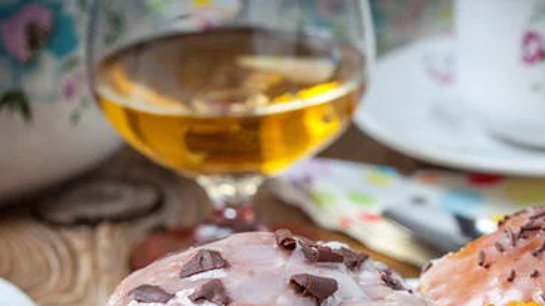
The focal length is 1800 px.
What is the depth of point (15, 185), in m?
0.56
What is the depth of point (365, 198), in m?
0.56
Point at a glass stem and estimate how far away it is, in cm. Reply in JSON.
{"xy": [231, 191], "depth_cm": 54.4}
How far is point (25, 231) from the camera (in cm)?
56.5
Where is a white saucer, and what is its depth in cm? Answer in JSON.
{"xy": [463, 144], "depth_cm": 57.3}
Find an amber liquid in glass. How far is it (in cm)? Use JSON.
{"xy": [229, 98], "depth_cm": 52.9}
